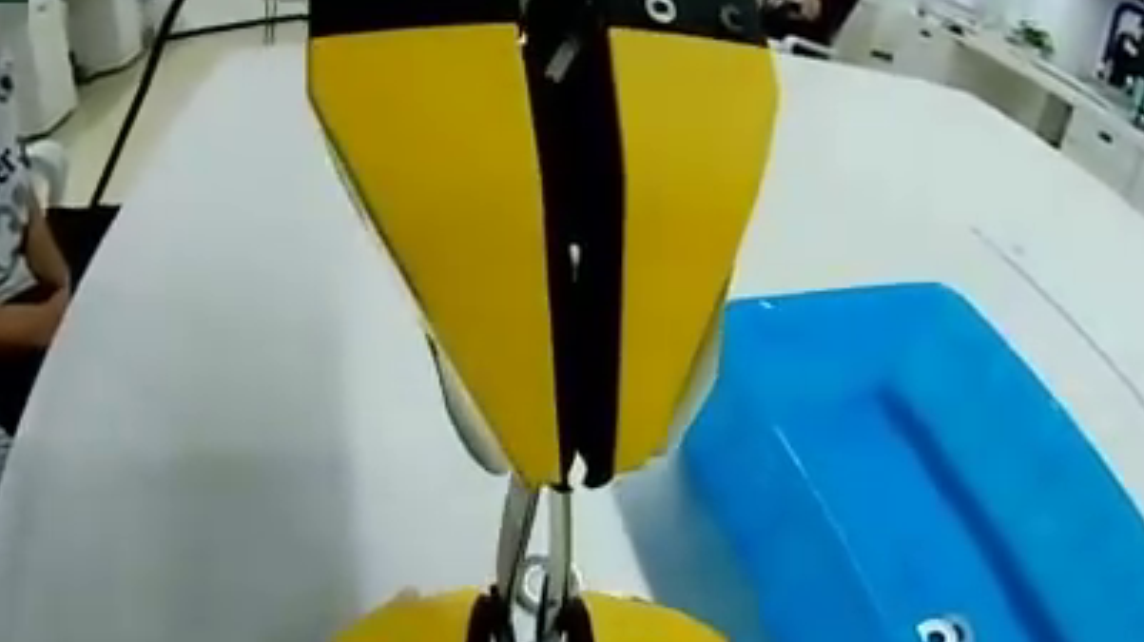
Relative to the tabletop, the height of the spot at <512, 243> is 12.3 cm.
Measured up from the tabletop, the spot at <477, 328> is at 11.6 cm.
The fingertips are 2.6 cm off the tabletop.
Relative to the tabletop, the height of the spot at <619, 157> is 12.9 cm.
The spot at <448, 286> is 12.0 cm above the tabletop.
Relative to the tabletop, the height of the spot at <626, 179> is 12.8 cm.
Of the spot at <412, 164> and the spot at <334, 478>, the spot at <412, 164> is higher.
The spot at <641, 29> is 14.1 cm above the tabletop.
